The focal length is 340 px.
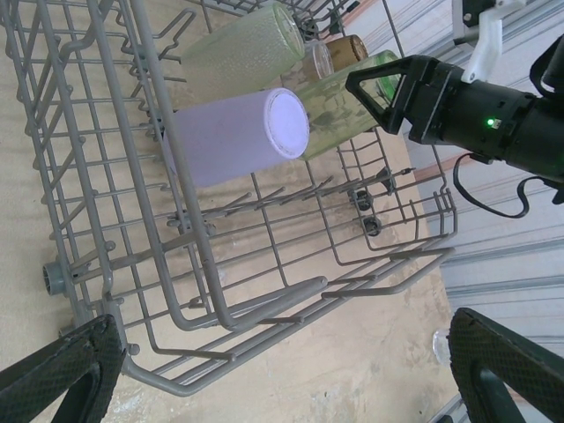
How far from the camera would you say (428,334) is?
26.00 inches

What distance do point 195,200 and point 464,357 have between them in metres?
0.096

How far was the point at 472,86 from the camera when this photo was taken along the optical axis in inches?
10.91

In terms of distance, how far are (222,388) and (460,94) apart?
36.0cm

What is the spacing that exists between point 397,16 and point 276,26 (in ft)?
1.607

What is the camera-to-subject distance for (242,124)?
0.284m

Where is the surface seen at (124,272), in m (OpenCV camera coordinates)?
(-0.146, 0.060, 0.325)

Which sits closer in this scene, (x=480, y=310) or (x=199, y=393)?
(x=199, y=393)

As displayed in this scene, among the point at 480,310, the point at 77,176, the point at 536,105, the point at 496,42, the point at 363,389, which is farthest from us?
the point at 480,310

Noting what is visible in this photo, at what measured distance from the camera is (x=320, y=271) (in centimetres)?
50.7

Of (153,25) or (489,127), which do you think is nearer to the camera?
(489,127)

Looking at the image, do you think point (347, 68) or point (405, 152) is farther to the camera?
point (405, 152)

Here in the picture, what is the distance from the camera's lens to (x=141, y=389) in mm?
309

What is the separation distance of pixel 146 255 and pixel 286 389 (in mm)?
322

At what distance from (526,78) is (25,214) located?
0.892 m

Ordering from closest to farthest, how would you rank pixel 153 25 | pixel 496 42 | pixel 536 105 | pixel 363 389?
pixel 536 105
pixel 496 42
pixel 153 25
pixel 363 389

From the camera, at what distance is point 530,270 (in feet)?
2.330

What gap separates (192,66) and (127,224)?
0.177m

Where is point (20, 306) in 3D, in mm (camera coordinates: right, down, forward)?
(-203, 76, 268)

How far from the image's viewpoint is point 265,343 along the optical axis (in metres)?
0.229

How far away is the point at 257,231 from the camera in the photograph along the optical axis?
447mm

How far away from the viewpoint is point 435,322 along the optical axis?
0.692m

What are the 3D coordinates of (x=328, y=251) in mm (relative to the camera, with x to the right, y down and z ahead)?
(77, 65, 533)
